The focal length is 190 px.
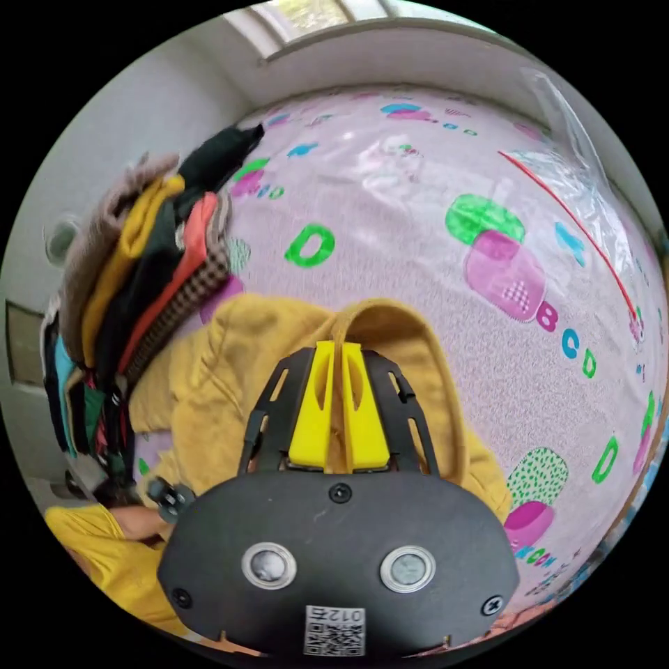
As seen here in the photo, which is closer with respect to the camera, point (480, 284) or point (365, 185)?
point (480, 284)

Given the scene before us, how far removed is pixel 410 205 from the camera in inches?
10.75

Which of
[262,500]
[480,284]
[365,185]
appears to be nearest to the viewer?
[262,500]

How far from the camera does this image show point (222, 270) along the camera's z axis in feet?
1.09

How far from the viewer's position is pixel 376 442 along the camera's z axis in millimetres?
63

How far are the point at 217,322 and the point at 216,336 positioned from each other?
2.1cm

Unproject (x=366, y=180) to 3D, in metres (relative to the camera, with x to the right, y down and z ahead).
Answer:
(0.064, -0.322, 0.313)

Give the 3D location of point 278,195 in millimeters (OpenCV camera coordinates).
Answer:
(-136, -349, 384)

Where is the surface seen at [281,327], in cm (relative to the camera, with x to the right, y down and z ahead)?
(-6.6, -1.6, 23.9)

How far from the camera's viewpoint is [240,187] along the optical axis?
1.522 ft

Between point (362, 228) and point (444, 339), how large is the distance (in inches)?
8.58

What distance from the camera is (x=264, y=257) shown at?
1.150ft

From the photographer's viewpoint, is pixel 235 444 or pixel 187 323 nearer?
pixel 235 444

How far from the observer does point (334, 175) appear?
0.34 metres

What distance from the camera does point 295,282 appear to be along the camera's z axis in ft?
1.03

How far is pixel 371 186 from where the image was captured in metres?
0.31

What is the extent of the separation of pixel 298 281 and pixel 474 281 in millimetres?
270

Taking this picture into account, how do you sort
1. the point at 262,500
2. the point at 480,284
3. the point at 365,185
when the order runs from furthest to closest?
the point at 365,185
the point at 480,284
the point at 262,500

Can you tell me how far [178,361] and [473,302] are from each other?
1.723 ft

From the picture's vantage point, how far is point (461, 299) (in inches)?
8.90

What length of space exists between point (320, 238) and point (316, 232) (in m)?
0.02

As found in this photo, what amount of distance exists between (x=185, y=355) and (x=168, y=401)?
0.475 feet
